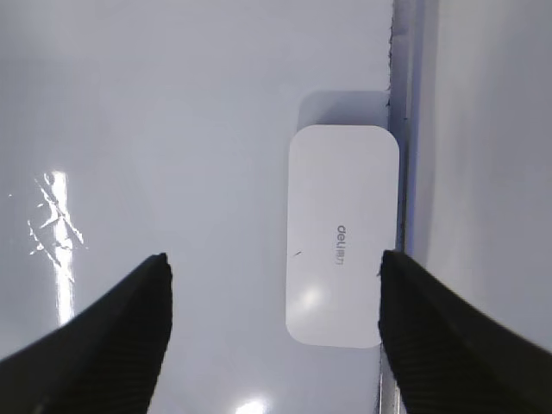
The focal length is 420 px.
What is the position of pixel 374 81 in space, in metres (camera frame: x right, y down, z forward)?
(0.058, -0.066, 0.255)

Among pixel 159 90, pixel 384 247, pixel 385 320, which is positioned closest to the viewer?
pixel 385 320

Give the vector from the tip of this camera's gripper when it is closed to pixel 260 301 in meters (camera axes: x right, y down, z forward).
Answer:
(-0.011, 0.048, 0.163)

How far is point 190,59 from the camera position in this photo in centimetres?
26.4

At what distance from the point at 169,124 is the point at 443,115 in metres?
0.171

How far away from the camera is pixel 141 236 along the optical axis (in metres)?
0.284

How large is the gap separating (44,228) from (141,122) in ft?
0.330

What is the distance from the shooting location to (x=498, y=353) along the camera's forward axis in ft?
0.238

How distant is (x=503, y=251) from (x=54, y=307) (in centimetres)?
30.2

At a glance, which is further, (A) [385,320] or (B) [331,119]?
(B) [331,119]

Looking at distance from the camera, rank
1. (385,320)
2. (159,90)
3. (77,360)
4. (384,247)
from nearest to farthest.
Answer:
1. (77,360)
2. (385,320)
3. (384,247)
4. (159,90)

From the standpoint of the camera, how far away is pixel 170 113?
0.270 m

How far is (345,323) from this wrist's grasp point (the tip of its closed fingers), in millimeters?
146

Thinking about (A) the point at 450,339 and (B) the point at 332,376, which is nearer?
(A) the point at 450,339

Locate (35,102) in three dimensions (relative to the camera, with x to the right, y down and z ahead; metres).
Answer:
(-0.157, -0.058, 0.277)

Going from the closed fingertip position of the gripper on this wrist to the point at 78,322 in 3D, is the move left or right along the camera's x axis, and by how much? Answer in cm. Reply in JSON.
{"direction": "left", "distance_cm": 3.8}

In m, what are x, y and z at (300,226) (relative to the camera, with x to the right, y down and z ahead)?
(0.013, 0.020, 0.241)

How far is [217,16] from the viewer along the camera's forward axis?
0.259 m

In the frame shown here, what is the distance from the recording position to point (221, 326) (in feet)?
0.948

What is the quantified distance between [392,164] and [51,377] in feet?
0.653

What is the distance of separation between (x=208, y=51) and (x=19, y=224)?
174mm

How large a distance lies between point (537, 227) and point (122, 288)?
0.258 m

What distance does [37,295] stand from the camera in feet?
0.977

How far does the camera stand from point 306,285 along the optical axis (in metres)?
0.247

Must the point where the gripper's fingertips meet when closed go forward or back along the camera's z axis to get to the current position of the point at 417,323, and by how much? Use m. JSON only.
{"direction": "back", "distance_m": 0.027}

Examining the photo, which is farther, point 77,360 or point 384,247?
point 384,247

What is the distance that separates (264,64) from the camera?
26.0 centimetres
